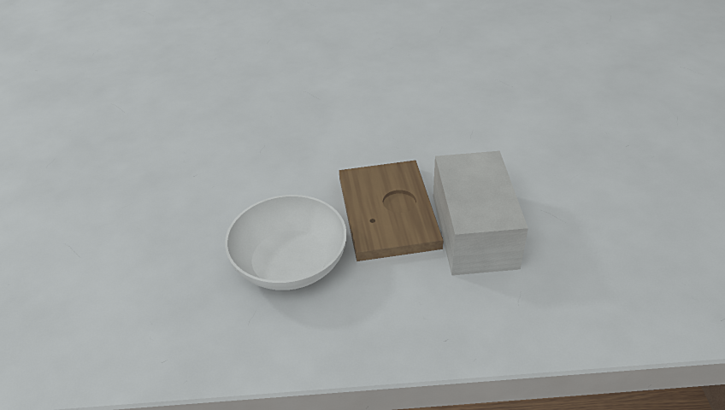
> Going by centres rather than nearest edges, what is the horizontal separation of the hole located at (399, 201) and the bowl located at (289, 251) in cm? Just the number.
9.8
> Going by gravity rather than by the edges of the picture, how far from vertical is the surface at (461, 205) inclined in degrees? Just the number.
90
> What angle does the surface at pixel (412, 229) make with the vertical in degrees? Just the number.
90
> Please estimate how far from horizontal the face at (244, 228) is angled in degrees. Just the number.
61
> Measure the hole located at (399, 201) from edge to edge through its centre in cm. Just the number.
2.7
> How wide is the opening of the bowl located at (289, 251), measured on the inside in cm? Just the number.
8.4
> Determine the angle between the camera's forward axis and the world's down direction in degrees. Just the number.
46
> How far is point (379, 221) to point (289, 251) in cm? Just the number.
7.2
